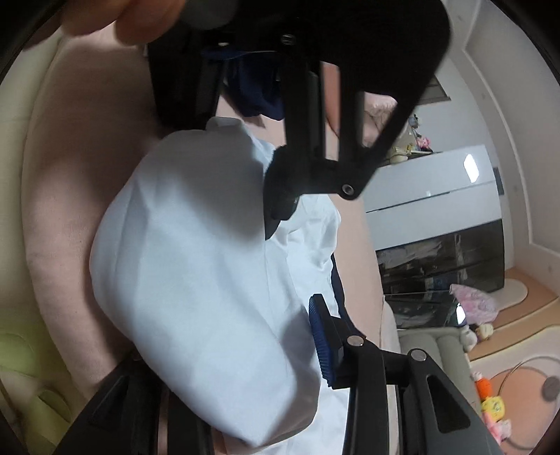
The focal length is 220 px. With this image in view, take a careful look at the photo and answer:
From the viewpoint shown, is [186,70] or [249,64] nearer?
[186,70]

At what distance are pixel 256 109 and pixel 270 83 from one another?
30 millimetres

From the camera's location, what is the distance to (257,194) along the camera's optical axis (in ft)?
0.32

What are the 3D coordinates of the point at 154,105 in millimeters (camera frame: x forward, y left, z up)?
(90, 73, 81)

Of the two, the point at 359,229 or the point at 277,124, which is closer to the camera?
the point at 277,124

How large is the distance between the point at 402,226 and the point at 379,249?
36.8cm

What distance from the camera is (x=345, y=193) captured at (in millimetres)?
84

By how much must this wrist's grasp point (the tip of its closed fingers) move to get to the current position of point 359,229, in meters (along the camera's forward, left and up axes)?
(0.630, -0.292, 0.096)

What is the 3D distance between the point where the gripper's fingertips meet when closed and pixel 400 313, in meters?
2.74

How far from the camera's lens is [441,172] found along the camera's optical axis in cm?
175.5

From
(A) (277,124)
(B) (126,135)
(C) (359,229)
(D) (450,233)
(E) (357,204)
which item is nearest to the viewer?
(B) (126,135)

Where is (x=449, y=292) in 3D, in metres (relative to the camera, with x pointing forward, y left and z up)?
(1.936, -2.000, -0.544)

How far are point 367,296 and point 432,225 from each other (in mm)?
1941

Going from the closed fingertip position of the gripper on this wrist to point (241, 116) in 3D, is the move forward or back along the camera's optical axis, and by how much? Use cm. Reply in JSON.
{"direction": "forward", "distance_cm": 4.2}

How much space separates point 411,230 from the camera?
2.04 meters

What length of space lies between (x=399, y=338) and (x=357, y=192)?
5.899ft

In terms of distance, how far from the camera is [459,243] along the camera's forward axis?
1.83m

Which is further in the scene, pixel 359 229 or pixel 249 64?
pixel 359 229

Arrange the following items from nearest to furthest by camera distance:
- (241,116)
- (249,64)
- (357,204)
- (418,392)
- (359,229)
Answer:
(418,392) < (249,64) < (241,116) < (359,229) < (357,204)

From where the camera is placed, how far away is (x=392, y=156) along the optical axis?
1.91m

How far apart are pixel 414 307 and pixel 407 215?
3.657 feet

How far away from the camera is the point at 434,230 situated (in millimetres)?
1924

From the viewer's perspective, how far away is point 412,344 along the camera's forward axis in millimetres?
1307

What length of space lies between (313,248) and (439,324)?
2912mm

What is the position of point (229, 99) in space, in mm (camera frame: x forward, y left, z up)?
(158, 45, 130)

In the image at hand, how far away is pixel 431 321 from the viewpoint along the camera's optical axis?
2.13 metres

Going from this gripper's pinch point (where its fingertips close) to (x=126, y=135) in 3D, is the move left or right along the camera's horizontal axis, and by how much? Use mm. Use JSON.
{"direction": "left", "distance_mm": 75}
